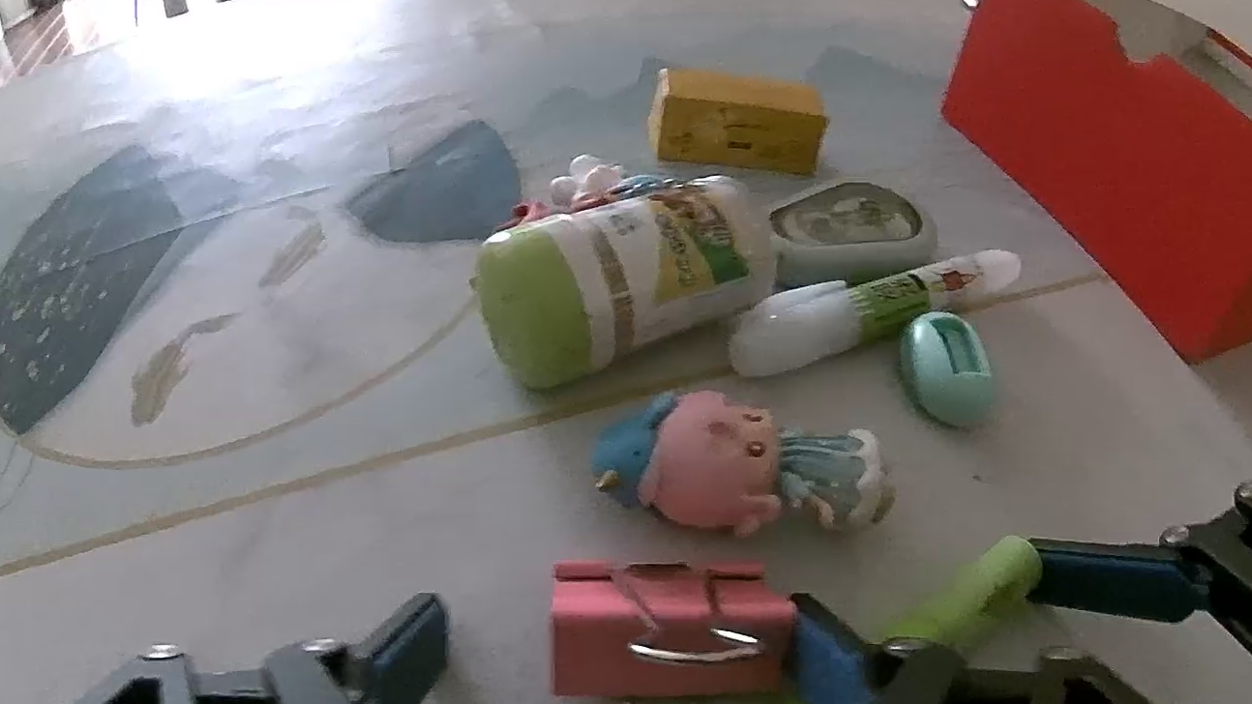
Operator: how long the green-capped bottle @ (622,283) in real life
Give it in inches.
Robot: Roughly 3.5 inches
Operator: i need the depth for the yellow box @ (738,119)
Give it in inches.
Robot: Roughly 11.5 inches
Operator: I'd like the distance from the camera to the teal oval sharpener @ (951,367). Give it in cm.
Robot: Roughly 20.5 centimeters
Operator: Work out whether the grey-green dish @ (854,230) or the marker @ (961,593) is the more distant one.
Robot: The grey-green dish
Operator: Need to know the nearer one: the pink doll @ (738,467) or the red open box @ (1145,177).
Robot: The pink doll
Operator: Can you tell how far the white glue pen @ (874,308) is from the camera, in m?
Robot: Roughly 0.222 meters
